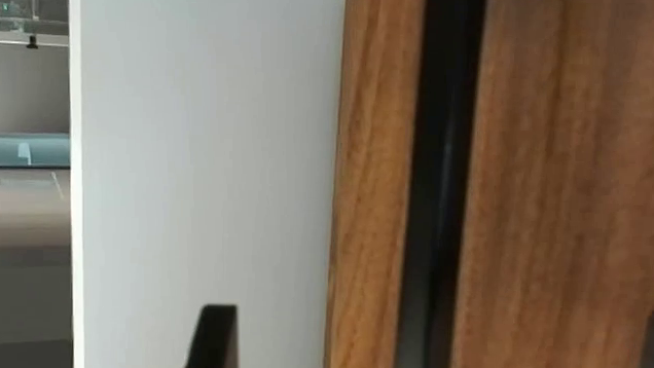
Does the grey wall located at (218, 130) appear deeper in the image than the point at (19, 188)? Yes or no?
No.
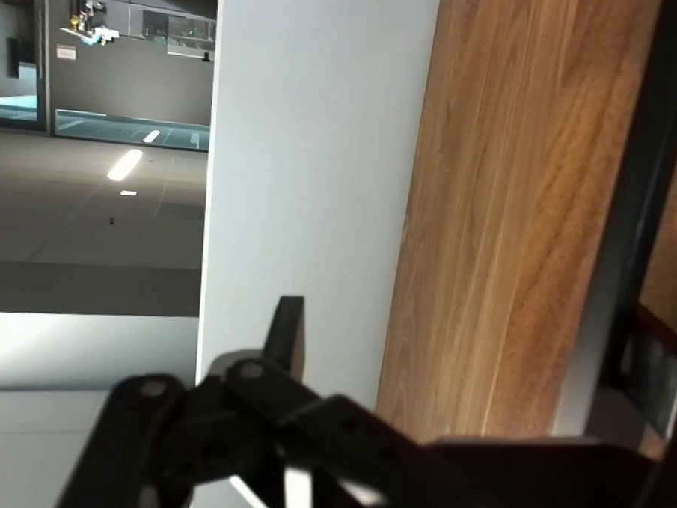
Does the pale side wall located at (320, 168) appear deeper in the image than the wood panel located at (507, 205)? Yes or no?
Yes.
